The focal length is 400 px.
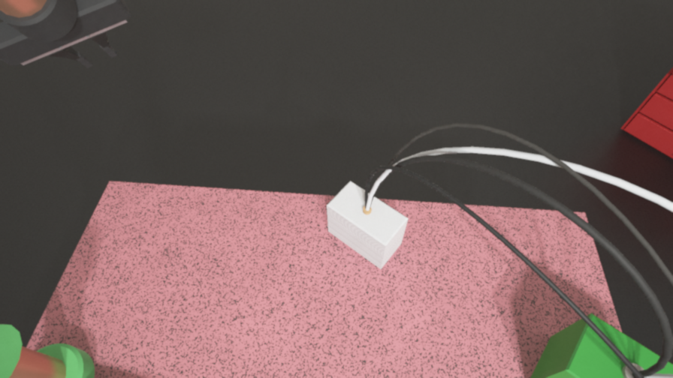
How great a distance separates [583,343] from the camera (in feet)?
1.403

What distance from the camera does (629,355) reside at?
42.1 centimetres

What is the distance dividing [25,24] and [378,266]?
1.642ft

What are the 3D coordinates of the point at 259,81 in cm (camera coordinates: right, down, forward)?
(-34.0, -47.7, 175.0)

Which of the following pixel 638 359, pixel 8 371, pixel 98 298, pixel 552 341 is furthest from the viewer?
pixel 98 298

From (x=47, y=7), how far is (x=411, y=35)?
1763 millimetres

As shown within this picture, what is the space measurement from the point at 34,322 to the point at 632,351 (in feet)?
4.709

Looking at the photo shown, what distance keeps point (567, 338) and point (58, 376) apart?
606 mm

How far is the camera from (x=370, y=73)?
1770mm

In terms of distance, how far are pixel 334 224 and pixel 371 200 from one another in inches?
3.41

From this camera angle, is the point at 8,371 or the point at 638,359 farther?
the point at 638,359

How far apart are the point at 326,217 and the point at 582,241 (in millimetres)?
401

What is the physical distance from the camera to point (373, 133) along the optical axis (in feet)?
5.154

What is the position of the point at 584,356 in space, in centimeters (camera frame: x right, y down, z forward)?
(26.4, 17.8, 42.0)

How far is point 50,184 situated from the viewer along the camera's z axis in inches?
57.06

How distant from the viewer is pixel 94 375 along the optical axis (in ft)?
1.678

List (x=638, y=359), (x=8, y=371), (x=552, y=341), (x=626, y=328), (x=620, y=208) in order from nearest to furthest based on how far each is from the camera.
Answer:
(x=8, y=371), (x=638, y=359), (x=552, y=341), (x=626, y=328), (x=620, y=208)

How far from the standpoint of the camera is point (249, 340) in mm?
538

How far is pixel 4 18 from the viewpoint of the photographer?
0.379 metres

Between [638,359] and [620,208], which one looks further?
[620,208]

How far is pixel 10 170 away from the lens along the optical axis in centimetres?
148.6

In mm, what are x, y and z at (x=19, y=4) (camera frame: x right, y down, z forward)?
(-291, -170, 363)

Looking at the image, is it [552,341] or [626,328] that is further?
[626,328]
